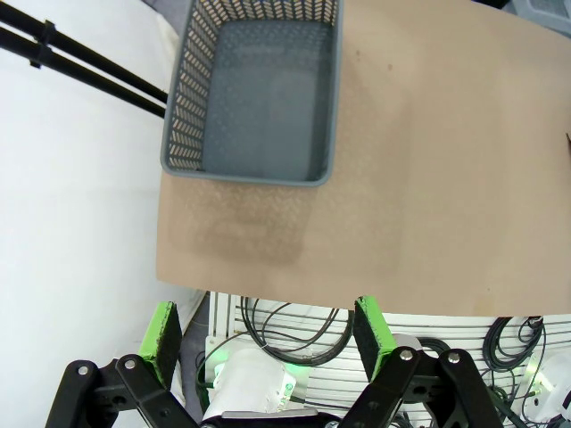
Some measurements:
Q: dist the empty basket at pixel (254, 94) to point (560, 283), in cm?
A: 68.7 cm
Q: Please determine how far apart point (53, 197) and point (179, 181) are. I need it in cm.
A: 32.9 cm
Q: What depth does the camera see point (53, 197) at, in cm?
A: 57.6 cm
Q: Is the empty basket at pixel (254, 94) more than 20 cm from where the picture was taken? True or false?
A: true
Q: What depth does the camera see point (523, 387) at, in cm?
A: 60.5 cm
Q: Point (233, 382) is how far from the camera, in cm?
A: 55.9 cm
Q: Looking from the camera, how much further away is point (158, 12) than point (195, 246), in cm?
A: 82.8 cm
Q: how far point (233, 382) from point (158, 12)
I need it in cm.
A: 169.7 cm
